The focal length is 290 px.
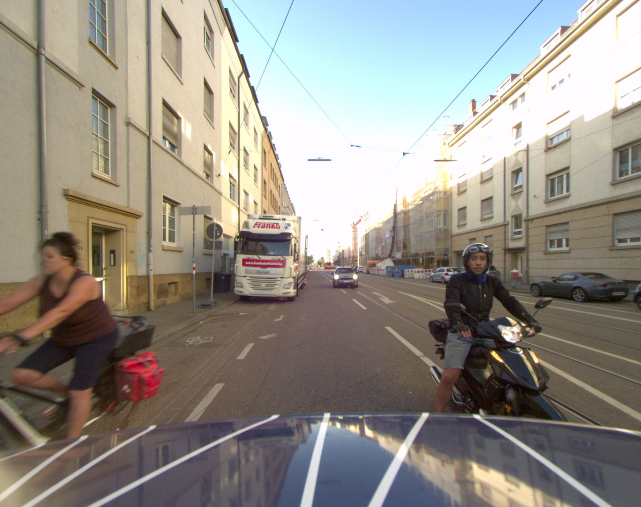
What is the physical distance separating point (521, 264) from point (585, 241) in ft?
18.9

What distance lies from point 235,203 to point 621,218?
70.2 ft

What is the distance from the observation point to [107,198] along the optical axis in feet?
25.2

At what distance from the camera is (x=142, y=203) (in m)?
9.11

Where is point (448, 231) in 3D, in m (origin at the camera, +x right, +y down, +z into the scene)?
(14.03, -2.33, 31.46)

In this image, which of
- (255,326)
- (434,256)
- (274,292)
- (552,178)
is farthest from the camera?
(434,256)

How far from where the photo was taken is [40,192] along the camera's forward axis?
5672 mm

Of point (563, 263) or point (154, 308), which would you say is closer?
point (154, 308)

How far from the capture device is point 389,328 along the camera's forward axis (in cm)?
730

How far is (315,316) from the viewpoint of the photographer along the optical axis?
30.5ft

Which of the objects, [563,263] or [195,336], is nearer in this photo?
[195,336]

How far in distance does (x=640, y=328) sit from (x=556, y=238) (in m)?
12.6

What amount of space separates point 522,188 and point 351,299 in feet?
58.7

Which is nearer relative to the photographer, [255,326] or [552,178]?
[255,326]

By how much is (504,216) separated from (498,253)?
2.92 m

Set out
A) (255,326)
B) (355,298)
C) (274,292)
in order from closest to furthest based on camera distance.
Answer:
(255,326) → (274,292) → (355,298)

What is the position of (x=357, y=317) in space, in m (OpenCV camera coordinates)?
(1.19, 2.03, 9.07)

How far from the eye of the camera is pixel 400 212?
4350 centimetres

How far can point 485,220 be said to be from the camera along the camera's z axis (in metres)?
24.9

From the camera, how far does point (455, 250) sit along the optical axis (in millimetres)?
30106

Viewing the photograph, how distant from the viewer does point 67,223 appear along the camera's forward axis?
20.9 feet

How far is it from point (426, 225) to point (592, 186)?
18329 millimetres

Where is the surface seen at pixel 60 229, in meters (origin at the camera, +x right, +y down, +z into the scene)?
(-5.38, -0.47, 6.19)
